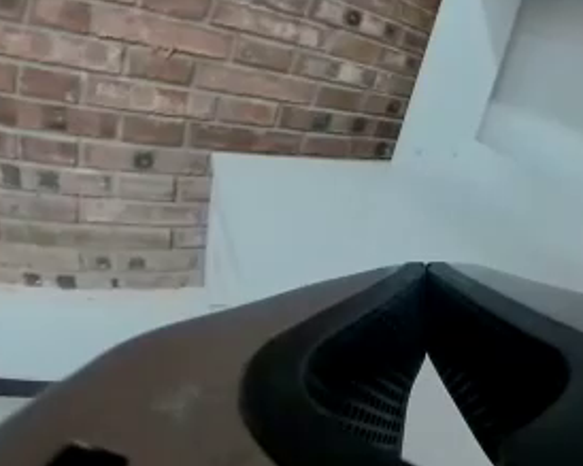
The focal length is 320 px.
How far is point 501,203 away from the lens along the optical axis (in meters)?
0.57

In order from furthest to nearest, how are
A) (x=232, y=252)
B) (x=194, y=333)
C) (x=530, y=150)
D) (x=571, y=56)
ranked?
(x=530, y=150), (x=571, y=56), (x=232, y=252), (x=194, y=333)

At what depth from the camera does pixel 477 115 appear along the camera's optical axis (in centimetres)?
64.1

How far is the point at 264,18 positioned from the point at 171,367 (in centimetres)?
59.8

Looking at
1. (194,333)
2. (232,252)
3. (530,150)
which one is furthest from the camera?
(530,150)

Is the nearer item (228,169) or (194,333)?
(194,333)

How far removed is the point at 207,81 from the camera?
1.848 feet

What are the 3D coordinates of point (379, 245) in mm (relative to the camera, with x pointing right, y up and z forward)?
(105, -19, 401)

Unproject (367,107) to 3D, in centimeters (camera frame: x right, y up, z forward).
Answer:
(16.3, 28.3, 69.3)

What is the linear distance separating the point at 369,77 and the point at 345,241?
1.438 ft

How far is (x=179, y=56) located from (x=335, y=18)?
0.30 metres

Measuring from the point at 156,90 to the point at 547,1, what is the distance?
2.958 feet

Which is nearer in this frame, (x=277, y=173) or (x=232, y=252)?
(x=232, y=252)

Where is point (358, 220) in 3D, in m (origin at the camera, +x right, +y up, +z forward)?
(0.089, 0.015, 0.446)

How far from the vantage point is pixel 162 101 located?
564 millimetres

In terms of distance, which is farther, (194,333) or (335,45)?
(335,45)

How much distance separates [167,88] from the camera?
55.1 cm

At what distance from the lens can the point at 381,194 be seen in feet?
1.73

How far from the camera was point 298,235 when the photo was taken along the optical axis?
1.305 feet

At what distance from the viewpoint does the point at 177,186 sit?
2.213 feet

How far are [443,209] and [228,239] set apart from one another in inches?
13.46

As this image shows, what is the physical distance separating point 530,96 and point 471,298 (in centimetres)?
78.8

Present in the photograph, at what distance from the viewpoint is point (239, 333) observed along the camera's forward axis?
0.09m
